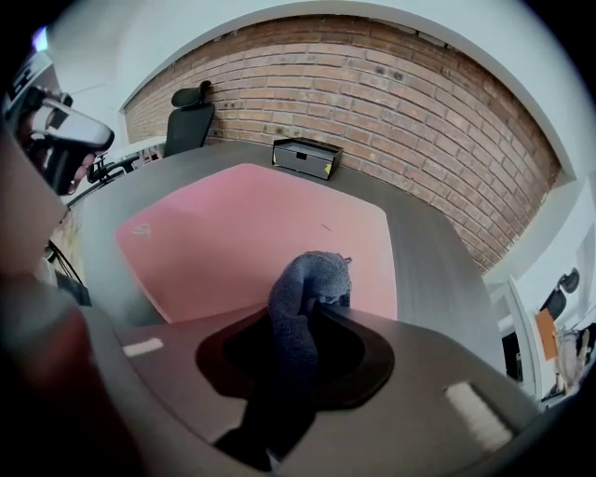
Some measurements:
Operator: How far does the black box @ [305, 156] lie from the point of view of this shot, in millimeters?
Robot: 393
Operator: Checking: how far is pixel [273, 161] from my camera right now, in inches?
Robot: 17.2
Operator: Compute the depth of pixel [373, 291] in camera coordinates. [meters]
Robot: 0.162
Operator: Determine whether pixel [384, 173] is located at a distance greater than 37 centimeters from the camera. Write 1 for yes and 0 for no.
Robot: 1
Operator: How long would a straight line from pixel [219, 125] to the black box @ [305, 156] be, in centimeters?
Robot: 77.9
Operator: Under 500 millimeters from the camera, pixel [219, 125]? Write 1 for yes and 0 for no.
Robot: 0
